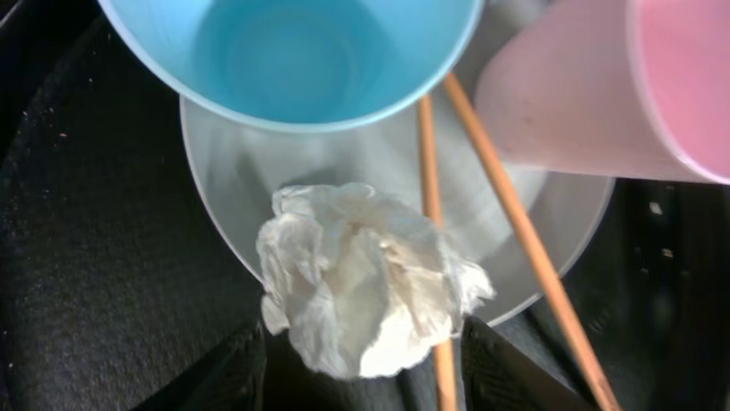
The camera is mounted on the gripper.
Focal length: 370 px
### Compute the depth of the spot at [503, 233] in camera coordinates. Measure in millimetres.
That's 180 mm.

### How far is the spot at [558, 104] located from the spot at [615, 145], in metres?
0.019 m

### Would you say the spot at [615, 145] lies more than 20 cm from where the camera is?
no

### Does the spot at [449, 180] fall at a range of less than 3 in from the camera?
no

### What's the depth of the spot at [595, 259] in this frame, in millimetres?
195 mm, roughly.

